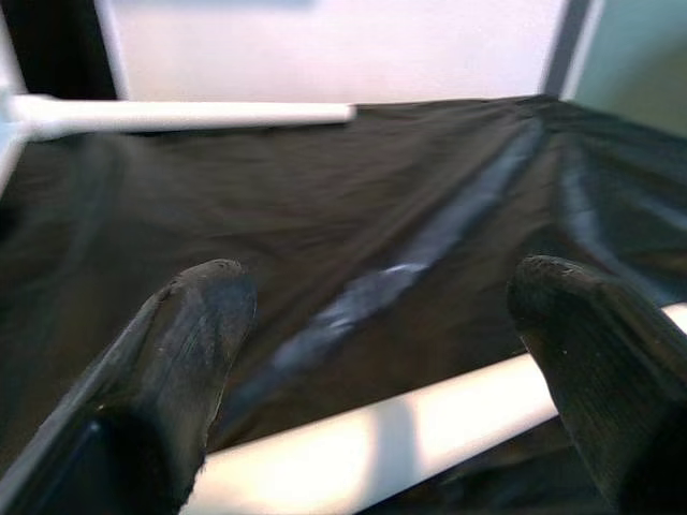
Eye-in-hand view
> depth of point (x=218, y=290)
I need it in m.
0.083 m
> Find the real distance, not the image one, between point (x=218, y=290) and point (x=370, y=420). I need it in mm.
106 mm
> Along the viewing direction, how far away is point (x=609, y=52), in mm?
886 mm
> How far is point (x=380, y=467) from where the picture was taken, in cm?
15.5 cm
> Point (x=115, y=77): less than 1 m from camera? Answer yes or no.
yes
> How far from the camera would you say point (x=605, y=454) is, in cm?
7.0 cm
